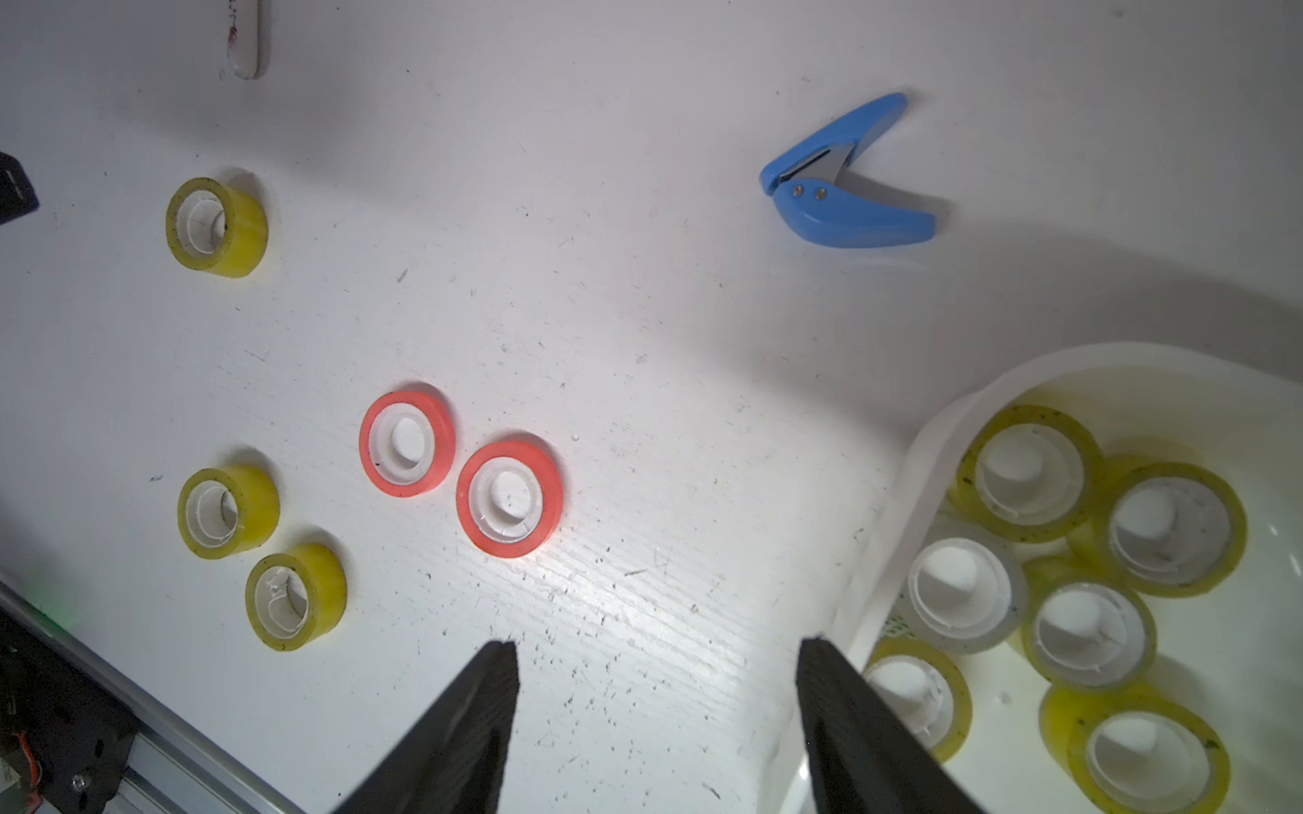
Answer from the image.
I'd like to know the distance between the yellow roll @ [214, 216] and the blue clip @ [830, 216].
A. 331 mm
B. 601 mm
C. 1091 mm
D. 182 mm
A
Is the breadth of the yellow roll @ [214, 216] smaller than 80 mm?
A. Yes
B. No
A
